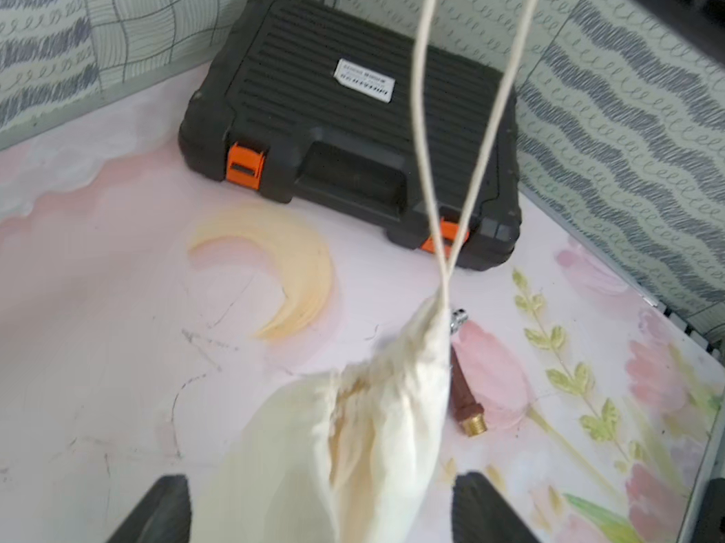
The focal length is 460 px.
My fingers vs the orange latch at pixel [244, 160]: how far apart, left to right (centimeters)? Use signs: + is left.
7.8

My fingers vs the black ribbed hard case at pixel [331, 137]: how far apart, left to right (centimeters)? Positive means left.
-1.2

How far forward until the jaws are level with the orange latch at pixel [244, 160] (centimeters)?
39.4

